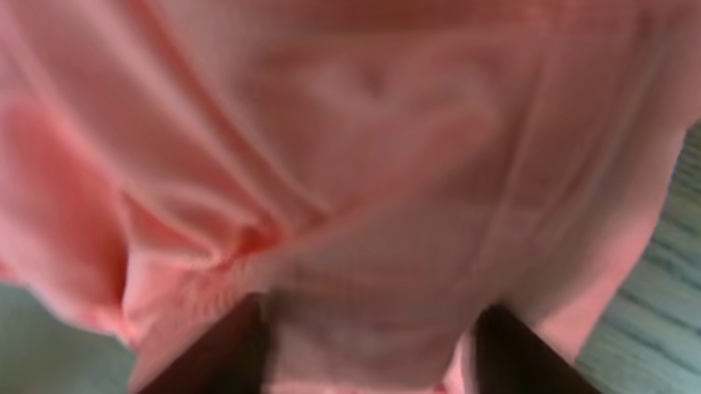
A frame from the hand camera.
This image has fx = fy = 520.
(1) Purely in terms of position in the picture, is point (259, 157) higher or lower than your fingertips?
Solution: higher
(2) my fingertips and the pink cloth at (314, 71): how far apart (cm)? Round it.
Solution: 5cm
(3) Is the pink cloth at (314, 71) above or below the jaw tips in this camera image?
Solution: above
